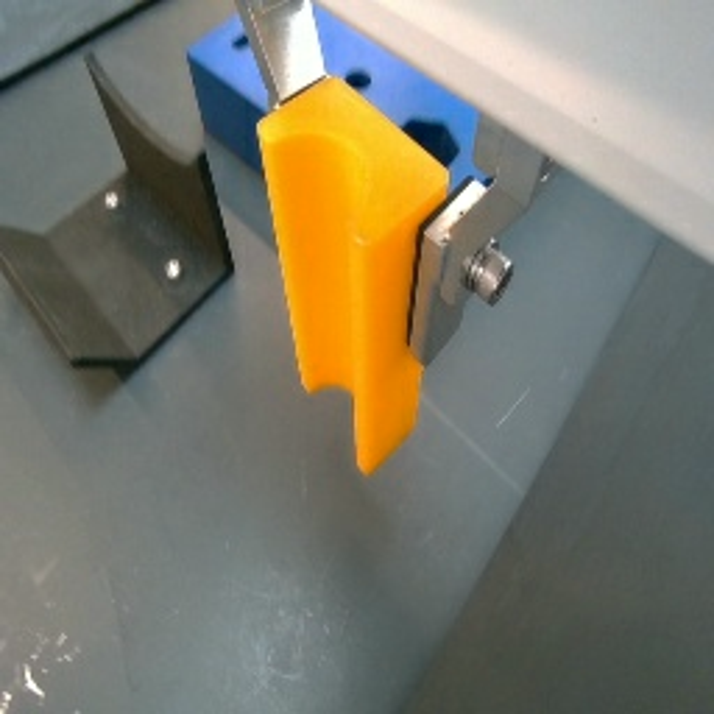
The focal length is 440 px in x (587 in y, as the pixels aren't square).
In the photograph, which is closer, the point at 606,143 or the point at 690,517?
the point at 606,143

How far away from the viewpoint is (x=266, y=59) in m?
0.121

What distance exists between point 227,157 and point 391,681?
29.9cm

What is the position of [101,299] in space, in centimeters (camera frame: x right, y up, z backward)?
(-16.0, 2.8, -28.0)

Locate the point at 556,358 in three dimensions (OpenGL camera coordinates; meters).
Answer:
(0.127, -0.001, -0.265)

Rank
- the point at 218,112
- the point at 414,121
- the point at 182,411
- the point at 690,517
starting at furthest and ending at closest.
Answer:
1. the point at 218,112
2. the point at 414,121
3. the point at 182,411
4. the point at 690,517

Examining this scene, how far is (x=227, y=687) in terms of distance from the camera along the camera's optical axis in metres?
0.195

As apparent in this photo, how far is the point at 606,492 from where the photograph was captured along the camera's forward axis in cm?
19.2

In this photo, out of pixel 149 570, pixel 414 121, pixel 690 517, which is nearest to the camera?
pixel 690 517

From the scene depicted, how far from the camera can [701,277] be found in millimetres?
246

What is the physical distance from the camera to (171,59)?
0.406m

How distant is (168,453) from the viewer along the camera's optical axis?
0.796 feet

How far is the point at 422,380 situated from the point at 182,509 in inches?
5.68

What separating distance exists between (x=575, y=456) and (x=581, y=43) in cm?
19.0

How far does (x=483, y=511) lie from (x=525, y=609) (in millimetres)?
51

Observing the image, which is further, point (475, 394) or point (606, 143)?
point (475, 394)

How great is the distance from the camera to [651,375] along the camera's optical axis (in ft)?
0.726

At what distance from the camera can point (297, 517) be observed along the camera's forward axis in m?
0.227

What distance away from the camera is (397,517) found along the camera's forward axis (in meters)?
0.226

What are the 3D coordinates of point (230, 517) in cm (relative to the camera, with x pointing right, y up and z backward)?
(-6.2, -6.3, -22.7)

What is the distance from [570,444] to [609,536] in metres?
0.053

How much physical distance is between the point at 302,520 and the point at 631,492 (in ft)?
0.500

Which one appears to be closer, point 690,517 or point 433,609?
point 690,517
